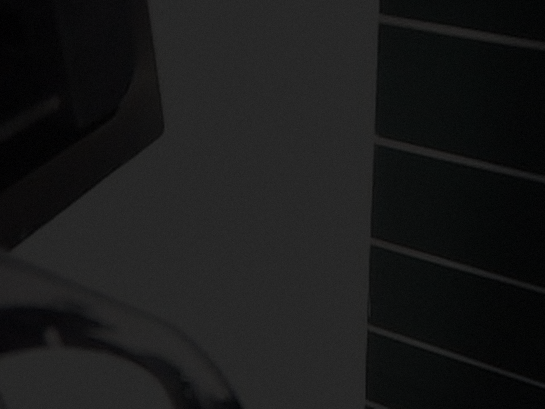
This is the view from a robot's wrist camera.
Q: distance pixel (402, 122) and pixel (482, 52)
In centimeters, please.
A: 6.7 centimetres.
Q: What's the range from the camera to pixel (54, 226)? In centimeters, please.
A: 30.9 centimetres.
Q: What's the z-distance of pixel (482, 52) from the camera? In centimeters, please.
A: 38.2 centimetres.
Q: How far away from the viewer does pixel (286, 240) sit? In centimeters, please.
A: 50.8 centimetres.
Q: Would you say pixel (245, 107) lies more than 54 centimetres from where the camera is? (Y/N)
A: N.
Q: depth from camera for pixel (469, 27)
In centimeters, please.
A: 37.8 centimetres.
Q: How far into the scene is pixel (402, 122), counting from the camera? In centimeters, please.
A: 42.9 centimetres.
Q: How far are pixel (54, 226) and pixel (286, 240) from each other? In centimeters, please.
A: 22.1 centimetres.
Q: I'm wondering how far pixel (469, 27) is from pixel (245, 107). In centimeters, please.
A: 12.9 centimetres.
